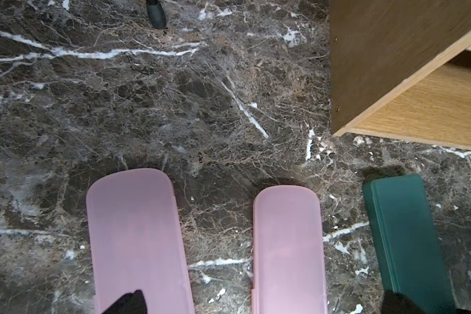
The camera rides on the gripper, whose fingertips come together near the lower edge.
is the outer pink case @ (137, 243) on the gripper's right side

no

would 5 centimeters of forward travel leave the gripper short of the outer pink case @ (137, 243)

yes

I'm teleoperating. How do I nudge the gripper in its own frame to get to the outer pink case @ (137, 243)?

left 11.9 centimeters / down 6.5 centimeters / forward 10.2 centimeters

